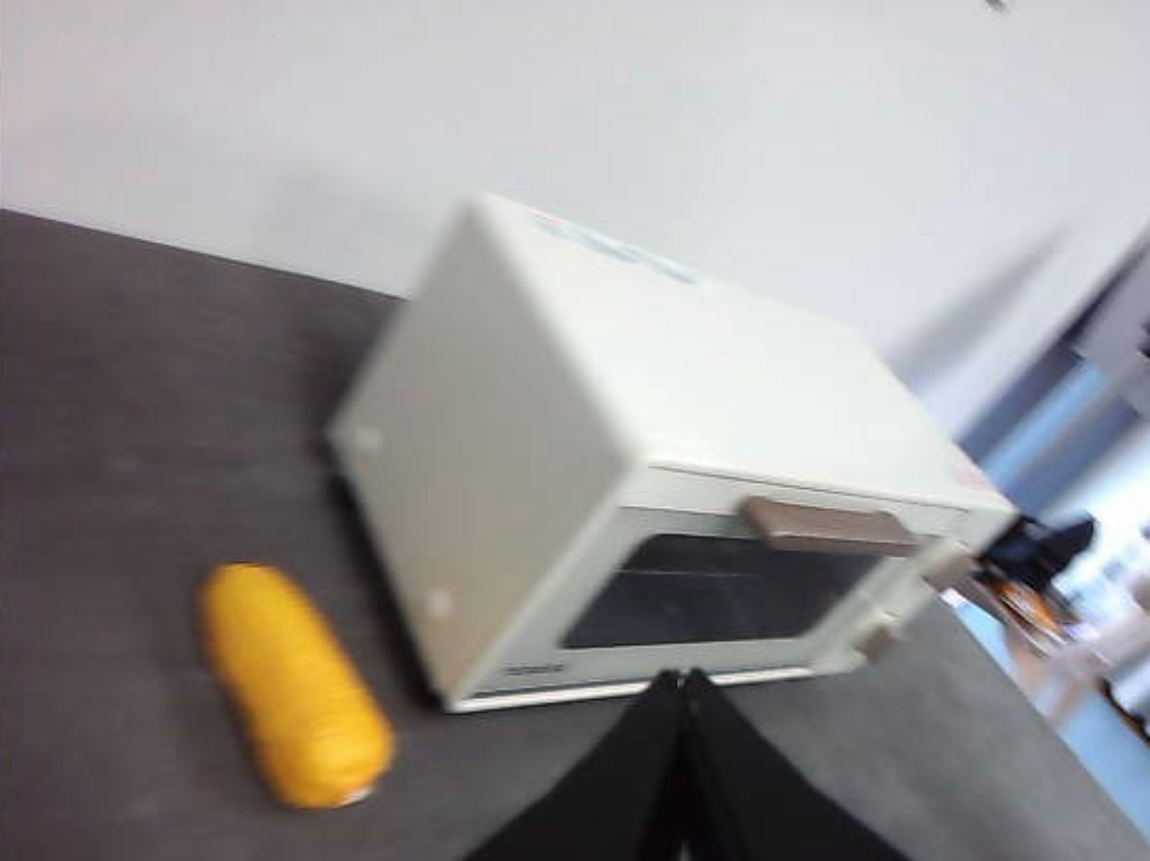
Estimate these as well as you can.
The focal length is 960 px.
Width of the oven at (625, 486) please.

28.0 cm.

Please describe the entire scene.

A white toaster oven with a brown handle and a dark window stands on a dark grey surface in front of a pale wall, and a yellow ear of corn lies to its left. The tips of a black gripper are visible at the bottom edge. The image is tilted and somewhat blurry, with an indistinct, cluttered background on the right.

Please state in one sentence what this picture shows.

The picture shows a white toaster oven on a dark surface with a yellow corn cob lying beside it, viewed from above a dark gripper.

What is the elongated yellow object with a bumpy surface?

An ear of corn

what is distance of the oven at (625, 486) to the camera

40.8 cm.

